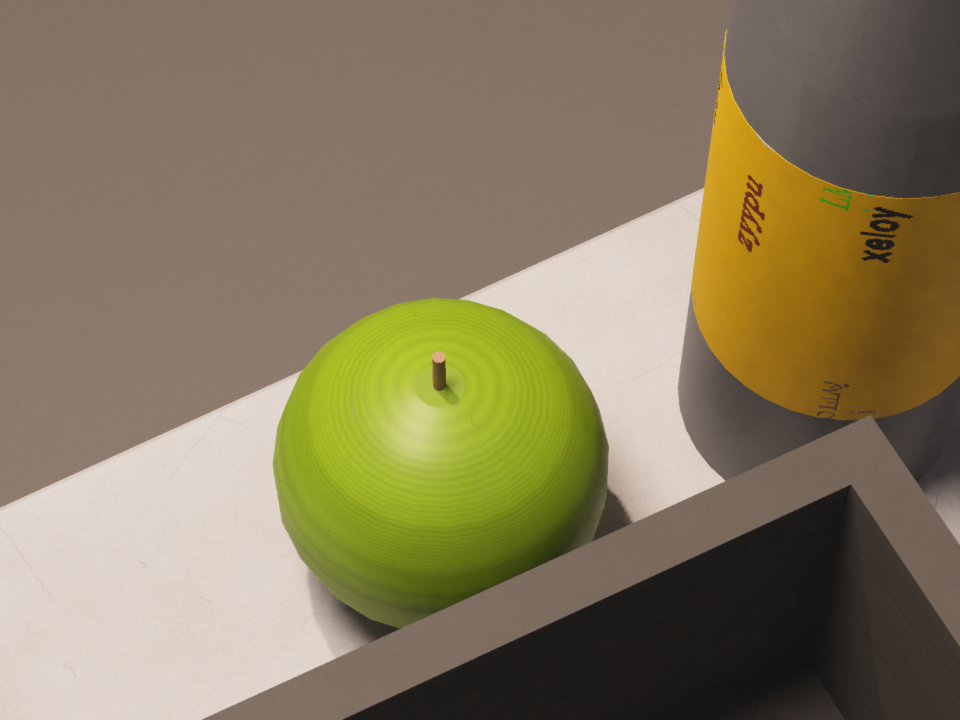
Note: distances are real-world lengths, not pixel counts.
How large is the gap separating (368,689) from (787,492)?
0.08 m

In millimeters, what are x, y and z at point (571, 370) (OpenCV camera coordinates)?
(18, 2, 471)

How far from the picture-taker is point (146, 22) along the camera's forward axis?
1.58 m

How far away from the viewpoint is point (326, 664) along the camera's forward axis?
40.9cm

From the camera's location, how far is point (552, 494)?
0.46 metres

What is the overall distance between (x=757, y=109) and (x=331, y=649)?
5.95 inches

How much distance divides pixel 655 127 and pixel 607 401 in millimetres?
1026

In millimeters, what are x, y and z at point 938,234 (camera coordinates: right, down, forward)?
(81, -22, 422)

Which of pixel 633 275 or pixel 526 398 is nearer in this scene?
pixel 526 398

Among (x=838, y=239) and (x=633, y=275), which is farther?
(x=633, y=275)

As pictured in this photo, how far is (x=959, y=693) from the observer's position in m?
0.42

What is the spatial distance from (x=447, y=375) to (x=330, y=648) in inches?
2.84

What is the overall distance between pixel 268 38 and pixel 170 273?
0.19m

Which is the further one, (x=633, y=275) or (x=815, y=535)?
(x=633, y=275)

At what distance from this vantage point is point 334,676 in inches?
16.05

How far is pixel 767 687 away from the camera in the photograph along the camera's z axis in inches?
19.09

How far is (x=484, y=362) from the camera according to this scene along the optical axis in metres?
0.46

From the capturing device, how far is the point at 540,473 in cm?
45.3

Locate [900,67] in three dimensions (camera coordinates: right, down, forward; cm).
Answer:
(6.8, -4.7, 38.7)

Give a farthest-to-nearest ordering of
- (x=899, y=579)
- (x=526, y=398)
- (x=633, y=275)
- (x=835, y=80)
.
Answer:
(x=633, y=275), (x=526, y=398), (x=899, y=579), (x=835, y=80)

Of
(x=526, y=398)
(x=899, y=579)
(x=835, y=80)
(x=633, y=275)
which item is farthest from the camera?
(x=633, y=275)

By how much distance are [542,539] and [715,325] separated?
0.06 metres

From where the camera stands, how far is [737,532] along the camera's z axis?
0.42 meters
